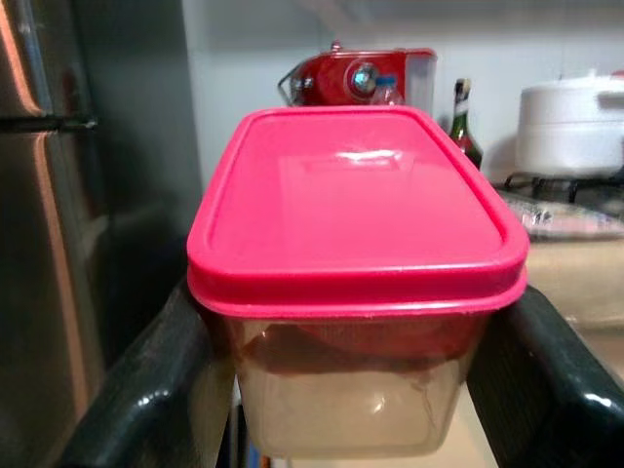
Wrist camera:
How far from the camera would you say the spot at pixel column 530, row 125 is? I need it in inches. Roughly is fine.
~29 inches.
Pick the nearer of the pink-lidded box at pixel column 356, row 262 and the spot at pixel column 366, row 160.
The pink-lidded box at pixel column 356, row 262.
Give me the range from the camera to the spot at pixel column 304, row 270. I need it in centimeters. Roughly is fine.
~6 centimeters.
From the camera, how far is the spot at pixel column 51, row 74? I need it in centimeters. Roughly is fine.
~34 centimeters.
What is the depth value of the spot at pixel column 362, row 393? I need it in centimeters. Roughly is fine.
~9 centimeters.
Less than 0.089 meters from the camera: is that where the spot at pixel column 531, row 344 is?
Yes.
